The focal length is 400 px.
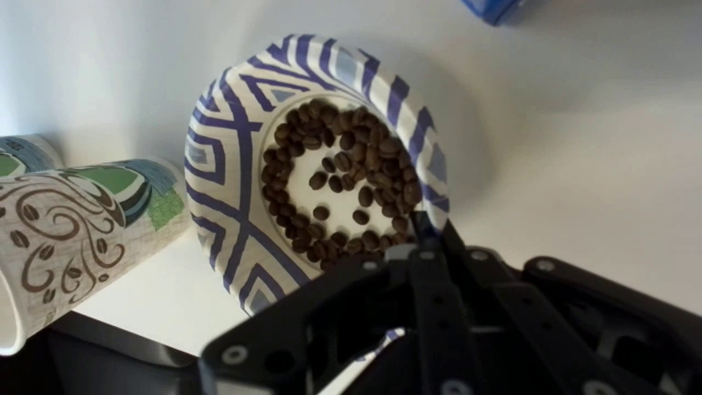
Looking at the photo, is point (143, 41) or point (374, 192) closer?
point (374, 192)

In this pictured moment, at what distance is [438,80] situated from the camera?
173 millimetres

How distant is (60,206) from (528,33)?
0.220 metres

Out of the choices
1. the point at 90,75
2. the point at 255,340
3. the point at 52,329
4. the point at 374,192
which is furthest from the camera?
the point at 52,329

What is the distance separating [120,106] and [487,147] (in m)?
0.236

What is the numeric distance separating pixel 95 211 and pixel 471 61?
0.637ft

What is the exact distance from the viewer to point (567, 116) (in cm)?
15.6

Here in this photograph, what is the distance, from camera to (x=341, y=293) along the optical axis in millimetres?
107

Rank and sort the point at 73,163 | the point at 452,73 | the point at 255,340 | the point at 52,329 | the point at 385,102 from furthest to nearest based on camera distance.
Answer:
1. the point at 52,329
2. the point at 73,163
3. the point at 452,73
4. the point at 385,102
5. the point at 255,340

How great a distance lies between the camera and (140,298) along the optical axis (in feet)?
1.111

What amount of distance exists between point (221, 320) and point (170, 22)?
20.4cm

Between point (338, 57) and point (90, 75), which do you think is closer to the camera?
point (338, 57)

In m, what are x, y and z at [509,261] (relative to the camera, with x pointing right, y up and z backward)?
(0.072, -0.029, -0.187)

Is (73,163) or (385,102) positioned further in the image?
(73,163)

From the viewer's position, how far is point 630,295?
0.107 metres

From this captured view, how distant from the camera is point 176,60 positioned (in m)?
0.232

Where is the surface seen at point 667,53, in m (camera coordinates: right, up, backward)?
(0.106, 0.050, -0.137)

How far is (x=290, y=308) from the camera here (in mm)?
101

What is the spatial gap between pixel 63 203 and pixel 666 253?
265 mm

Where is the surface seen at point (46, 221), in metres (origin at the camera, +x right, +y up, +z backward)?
(-0.141, -0.010, -0.184)

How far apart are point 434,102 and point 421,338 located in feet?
0.393

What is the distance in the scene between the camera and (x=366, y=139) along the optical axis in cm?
17.9

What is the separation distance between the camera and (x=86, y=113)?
0.288m
